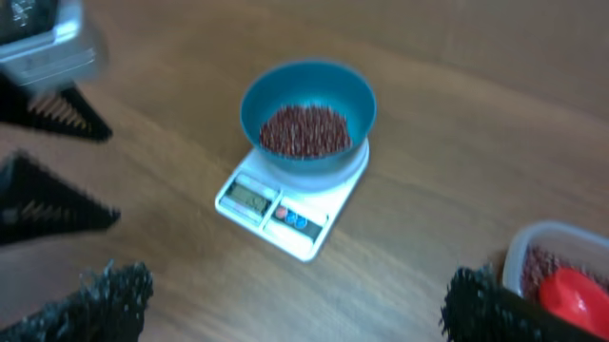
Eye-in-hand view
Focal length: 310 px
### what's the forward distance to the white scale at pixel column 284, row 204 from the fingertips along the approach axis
276 mm.

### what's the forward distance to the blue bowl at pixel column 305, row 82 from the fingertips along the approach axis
383 mm.

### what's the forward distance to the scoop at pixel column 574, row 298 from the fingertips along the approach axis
147 mm.

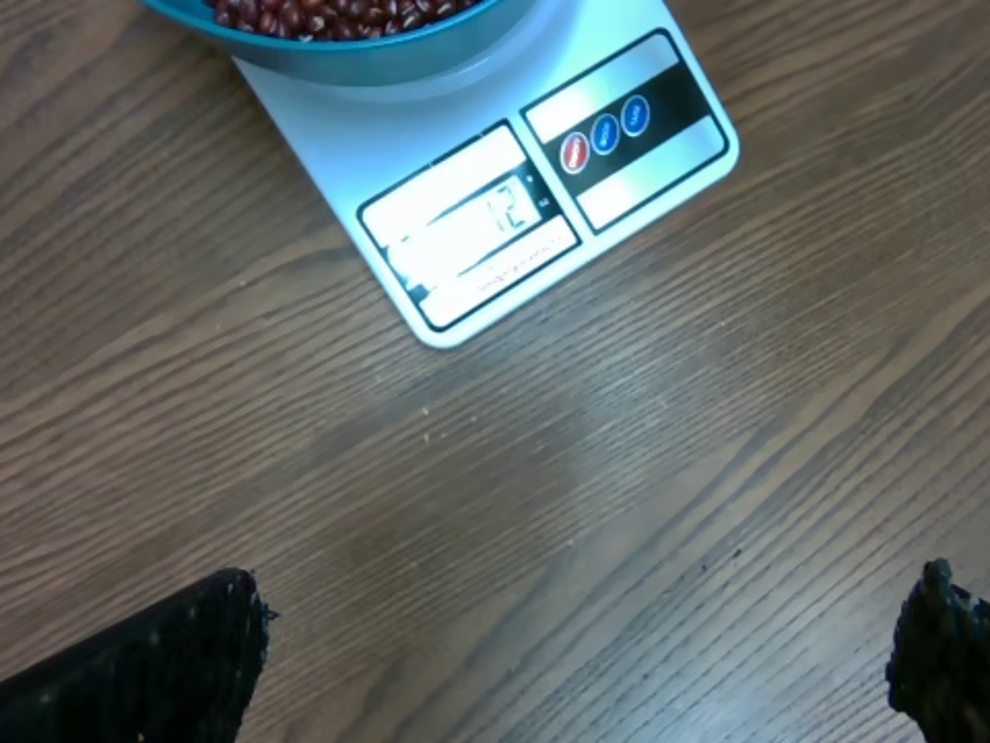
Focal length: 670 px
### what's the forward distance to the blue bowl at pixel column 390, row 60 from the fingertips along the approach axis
152 mm.

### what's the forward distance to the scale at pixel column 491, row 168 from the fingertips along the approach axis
195 mm.

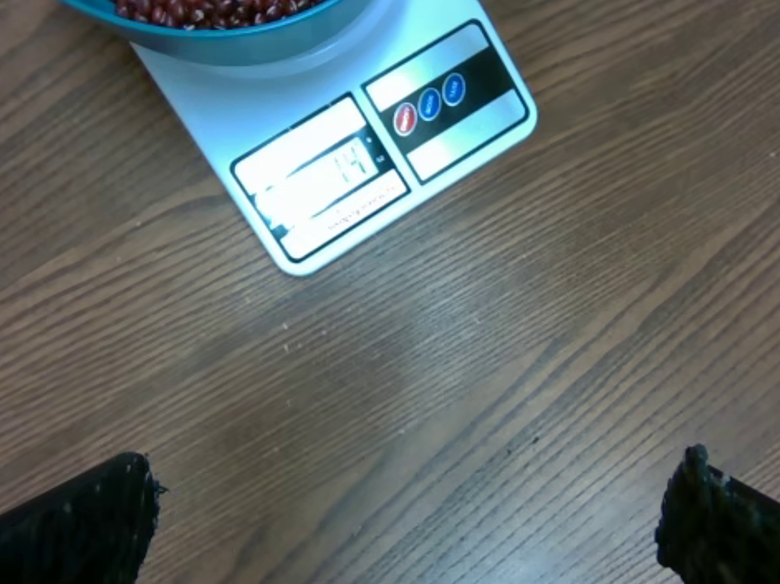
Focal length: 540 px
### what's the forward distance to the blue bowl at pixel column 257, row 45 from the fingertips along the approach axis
151 mm.

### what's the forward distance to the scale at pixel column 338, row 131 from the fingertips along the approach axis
195 mm.

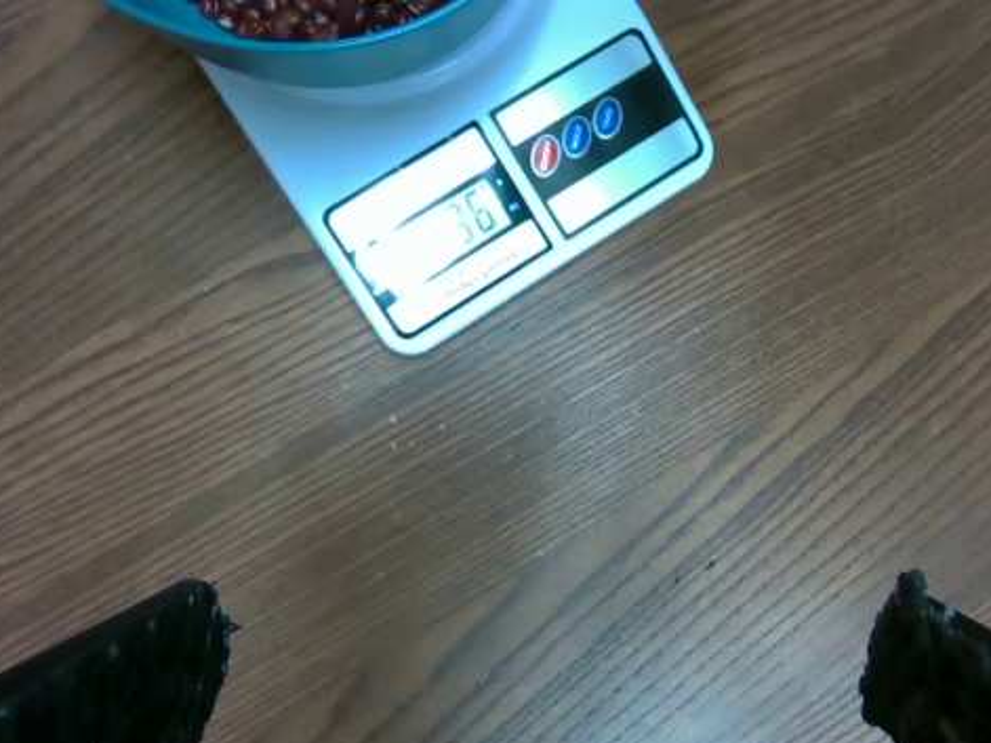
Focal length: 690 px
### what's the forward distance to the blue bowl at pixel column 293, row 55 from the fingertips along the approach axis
132 mm.

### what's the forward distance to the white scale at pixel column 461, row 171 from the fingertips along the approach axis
195 mm.

